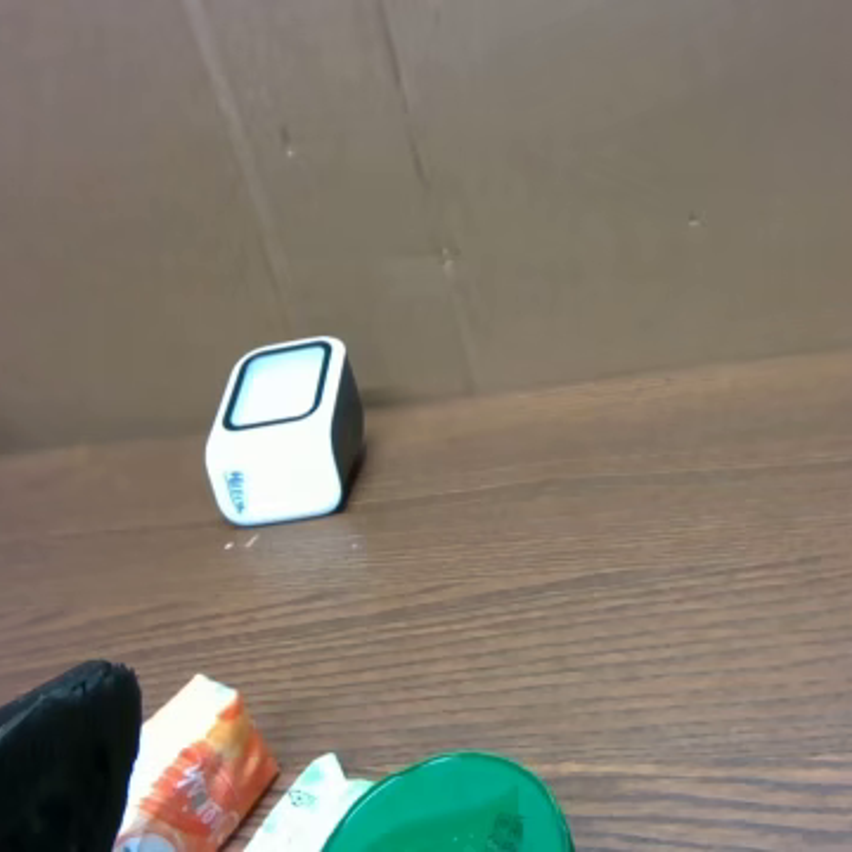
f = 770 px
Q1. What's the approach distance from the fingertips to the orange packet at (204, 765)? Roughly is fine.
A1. The orange packet at (204, 765) is 0.14 meters ahead.

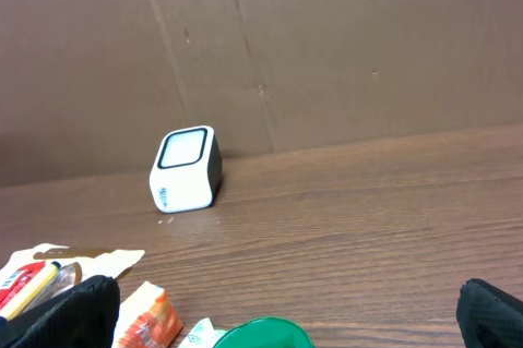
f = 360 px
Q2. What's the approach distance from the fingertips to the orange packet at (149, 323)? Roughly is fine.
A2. The orange packet at (149, 323) is 0.13 meters ahead.

